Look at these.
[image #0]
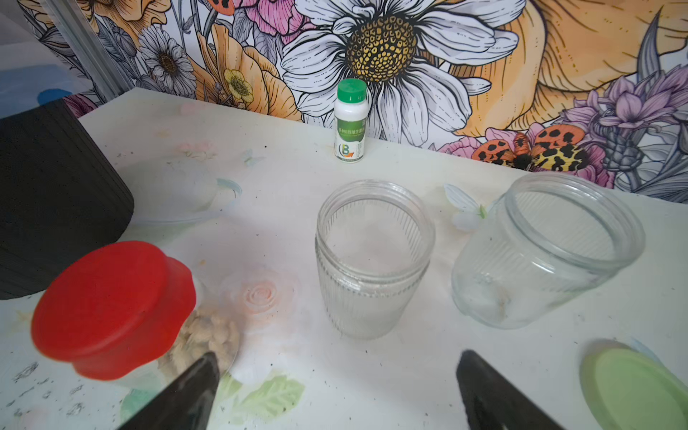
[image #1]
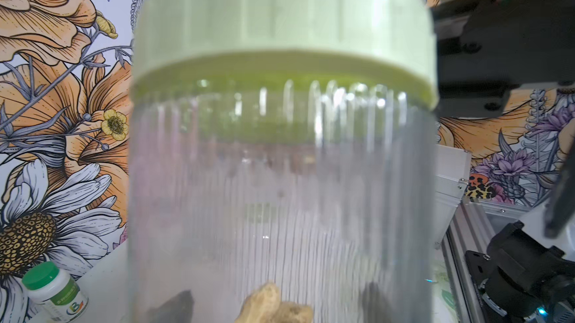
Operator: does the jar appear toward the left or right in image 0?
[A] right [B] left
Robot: [B] left
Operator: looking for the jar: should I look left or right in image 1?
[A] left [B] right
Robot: [A] left
